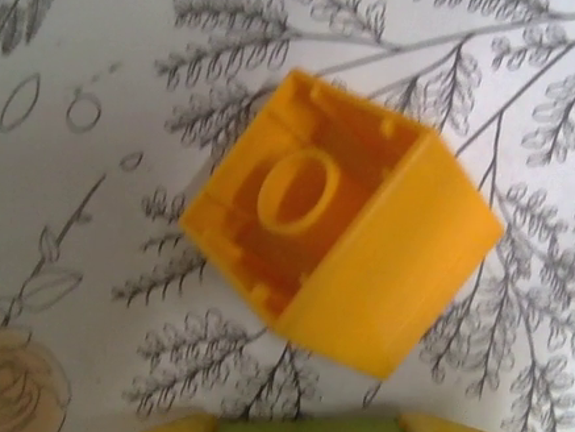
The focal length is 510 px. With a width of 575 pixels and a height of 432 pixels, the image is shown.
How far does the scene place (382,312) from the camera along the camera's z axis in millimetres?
70

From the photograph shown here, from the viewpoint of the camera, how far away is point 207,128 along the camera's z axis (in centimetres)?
9.1

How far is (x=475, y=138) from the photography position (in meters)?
0.090

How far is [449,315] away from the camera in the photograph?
0.298 feet

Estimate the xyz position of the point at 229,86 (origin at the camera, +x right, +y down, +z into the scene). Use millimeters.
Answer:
(-10, -22, 91)

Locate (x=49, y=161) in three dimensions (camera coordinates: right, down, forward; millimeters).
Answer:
(-42, -10, 92)

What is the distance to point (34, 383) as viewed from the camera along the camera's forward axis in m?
0.093

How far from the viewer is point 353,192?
7.1 cm

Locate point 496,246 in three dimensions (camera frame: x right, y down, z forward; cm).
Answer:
(3.7, 0.6, 9.0)

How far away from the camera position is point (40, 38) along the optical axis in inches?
3.60

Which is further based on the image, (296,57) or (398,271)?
(296,57)

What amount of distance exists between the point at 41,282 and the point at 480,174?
0.081 metres

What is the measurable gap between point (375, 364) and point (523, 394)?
3.7 cm

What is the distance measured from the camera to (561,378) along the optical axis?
91mm

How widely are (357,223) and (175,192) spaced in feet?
0.134

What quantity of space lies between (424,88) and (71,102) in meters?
0.062

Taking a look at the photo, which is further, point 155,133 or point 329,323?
point 155,133

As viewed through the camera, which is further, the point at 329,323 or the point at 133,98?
the point at 133,98

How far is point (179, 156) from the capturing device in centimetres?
9.1
